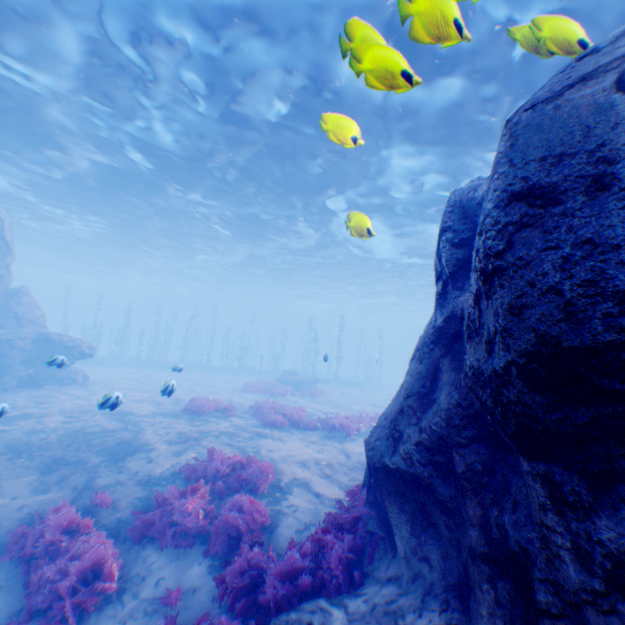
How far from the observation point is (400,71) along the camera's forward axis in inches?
102

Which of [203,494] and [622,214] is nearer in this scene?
[622,214]

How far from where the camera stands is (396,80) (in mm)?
2545

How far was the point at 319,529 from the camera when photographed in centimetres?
546

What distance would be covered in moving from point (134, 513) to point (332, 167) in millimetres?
15616

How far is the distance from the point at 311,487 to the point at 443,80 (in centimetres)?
1316

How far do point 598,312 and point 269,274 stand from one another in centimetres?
3915

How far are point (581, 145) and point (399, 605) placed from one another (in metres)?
4.97

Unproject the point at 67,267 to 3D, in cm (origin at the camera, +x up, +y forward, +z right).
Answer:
(685, 4712, -3689)

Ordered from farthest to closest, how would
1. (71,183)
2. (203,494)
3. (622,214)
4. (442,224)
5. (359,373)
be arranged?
(359,373) > (71,183) > (203,494) > (442,224) > (622,214)

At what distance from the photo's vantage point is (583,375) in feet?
6.54

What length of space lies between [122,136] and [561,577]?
19.6 metres

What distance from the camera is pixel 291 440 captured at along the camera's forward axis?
38.4 ft

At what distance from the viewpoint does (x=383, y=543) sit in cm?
475

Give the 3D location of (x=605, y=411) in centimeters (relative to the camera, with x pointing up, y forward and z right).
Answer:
(-62, 196, 184)

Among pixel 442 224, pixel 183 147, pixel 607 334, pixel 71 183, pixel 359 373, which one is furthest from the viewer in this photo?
pixel 359 373

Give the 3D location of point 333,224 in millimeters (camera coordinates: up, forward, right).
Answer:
(6421, 22703, 1525)

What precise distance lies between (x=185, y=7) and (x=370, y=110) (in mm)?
6697

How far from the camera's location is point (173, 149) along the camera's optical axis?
51.3ft

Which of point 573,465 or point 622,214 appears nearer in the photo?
point 622,214

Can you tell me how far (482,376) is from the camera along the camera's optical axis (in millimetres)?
2842

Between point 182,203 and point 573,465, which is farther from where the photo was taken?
point 182,203

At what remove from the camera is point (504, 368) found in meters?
2.50
